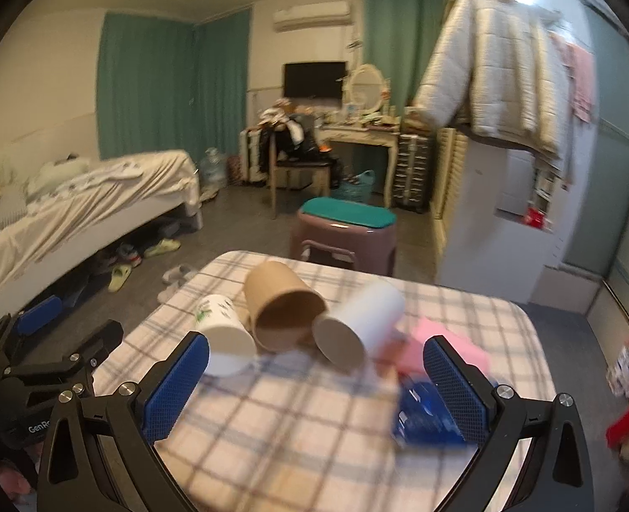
3D dist the surface at (143, 297) to the surface at (496, 290) = 6 feet
3D dist the surface at (133, 162) to the surface at (191, 231) = 2 feet
3D dist the surface at (219, 171) to the surface at (243, 57) = 5 feet
closer: the surface at (219, 171) or the surface at (191, 231) = the surface at (191, 231)
camera depth of the surface at (496, 290) = 4 feet
the surface at (143, 297) distance to camera = 4 feet
